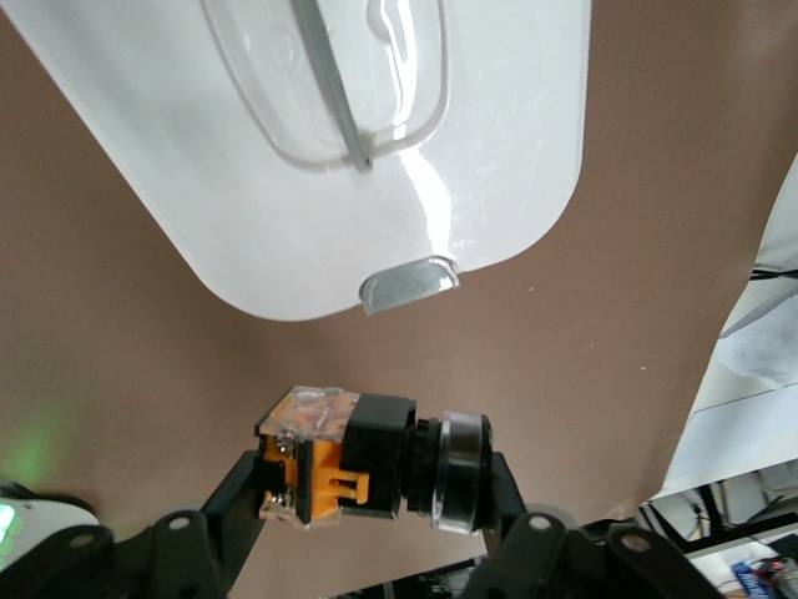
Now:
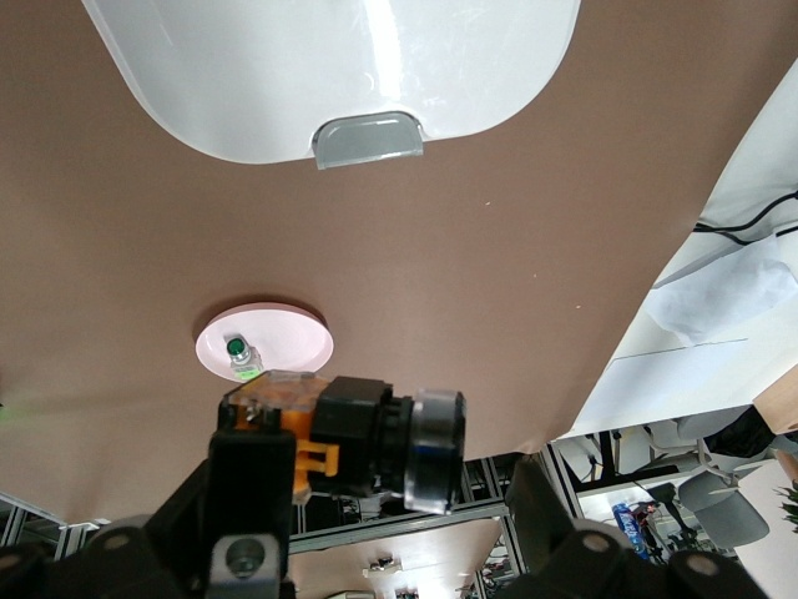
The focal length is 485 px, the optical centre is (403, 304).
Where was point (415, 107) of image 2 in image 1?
[447, 250]
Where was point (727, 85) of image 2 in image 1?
[752, 144]
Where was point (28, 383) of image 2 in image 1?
[125, 508]
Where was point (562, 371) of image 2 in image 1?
[640, 432]
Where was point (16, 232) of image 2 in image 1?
[111, 380]
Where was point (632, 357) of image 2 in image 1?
[714, 407]
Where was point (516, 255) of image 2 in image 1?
[569, 330]
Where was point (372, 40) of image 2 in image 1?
[400, 208]
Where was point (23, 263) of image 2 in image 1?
[117, 405]
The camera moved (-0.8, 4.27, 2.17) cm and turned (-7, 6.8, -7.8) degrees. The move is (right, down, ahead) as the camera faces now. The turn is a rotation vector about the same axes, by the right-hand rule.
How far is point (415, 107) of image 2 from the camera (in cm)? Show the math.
Same point in image 1: (447, 250)
Lens distortion: small
Without the rotation = (447, 250) rotated by (7, -6.8, 7.8) degrees = (401, 192)
Shift in y = 192 - 107 = 85 px
Pixels from centre = 192 - 304 = -112 px
Depth = (focal length * move down - pixels from centre * move ahead) / shift = (485 * 4.27 - (-112) * 2.17) / 85 = (2070.95 - (-243.04)) / 85 = 2313.99 / 85 = 27.2 cm
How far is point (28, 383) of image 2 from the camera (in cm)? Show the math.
Same point in image 1: (125, 508)
Lens distortion: small
Without the rotation = (125, 508) rotated by (7, -6.8, 7.8) degrees = (33, 411)
Shift in y = 411 - 383 = 28 px
Pixels from centre = 411 - 304 = 107 px
Depth = (focal length * move down - pixels from centre * move ahead) / shift = (485 * 4.27 - 107 * 2.17) / 28 = (2070.95 - 232.19) / 28 = 1838.76 / 28 = 65.7 cm
